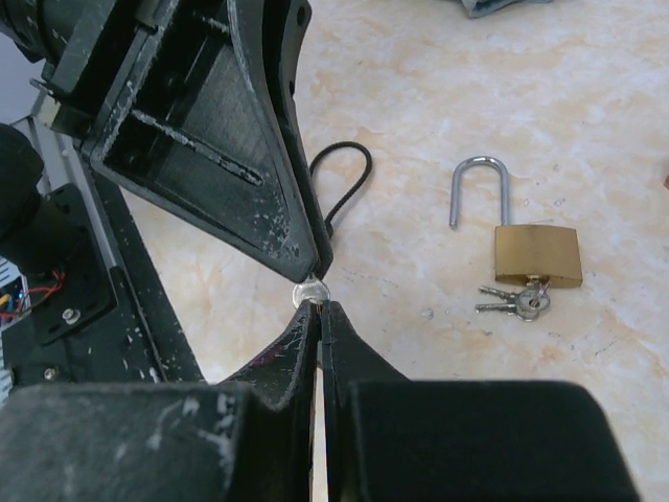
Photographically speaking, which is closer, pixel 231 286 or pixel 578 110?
pixel 231 286

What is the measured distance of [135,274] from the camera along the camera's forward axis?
0.39 meters

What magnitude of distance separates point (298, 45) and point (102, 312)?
29.6 cm

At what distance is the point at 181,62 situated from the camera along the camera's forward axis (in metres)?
0.14

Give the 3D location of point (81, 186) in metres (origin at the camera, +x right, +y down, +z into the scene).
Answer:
(-0.294, -0.078, 0.471)

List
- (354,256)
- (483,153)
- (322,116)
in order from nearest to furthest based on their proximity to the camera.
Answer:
(354,256), (483,153), (322,116)

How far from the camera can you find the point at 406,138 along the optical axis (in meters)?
0.40

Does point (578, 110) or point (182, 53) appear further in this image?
point (578, 110)

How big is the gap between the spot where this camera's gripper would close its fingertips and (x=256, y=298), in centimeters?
20.1

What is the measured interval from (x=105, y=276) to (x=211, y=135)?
0.981 feet

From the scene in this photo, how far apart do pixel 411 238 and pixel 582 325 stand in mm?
137

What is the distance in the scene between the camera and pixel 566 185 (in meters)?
0.34

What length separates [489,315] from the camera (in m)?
0.29

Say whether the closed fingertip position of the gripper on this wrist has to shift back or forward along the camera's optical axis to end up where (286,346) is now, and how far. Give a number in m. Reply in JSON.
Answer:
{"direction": "back", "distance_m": 0.051}

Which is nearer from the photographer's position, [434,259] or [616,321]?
[616,321]

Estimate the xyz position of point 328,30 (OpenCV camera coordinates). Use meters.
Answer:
(-0.007, -0.299, 0.545)

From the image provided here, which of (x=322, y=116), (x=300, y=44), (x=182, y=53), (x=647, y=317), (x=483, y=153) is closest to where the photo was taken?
(x=182, y=53)

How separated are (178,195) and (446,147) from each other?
0.30 meters

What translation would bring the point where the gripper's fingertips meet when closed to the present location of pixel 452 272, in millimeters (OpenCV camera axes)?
(94, -6, 167)

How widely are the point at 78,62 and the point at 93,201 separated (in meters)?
0.37

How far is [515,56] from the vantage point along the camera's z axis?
0.44 metres

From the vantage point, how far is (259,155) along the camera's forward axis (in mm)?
138

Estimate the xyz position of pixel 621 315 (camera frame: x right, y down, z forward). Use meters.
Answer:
(0.193, 0.041, 0.272)

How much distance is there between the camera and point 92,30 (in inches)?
5.13

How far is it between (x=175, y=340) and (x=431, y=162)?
27.4 centimetres

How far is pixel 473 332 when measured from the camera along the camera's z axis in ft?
0.94

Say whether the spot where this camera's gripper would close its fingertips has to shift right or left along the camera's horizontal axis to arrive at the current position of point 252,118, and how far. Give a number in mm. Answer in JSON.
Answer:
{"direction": "left", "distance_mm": 24}
